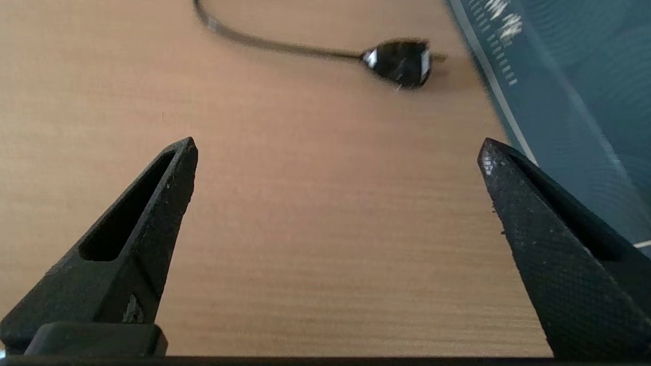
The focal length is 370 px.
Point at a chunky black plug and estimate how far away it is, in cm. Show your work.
Location: (401, 58)
Edges: (383, 43), (427, 78)
Apparent size = √((427 - 383)² + (78 - 43)²) = 56 px
Real size ≈ 4.0 cm
Distance = focal length · real size / apparent size = 370 · 4.0 / 56 = 26.4 cm
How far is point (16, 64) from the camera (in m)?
0.245
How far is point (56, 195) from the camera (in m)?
0.215
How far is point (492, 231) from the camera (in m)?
0.239
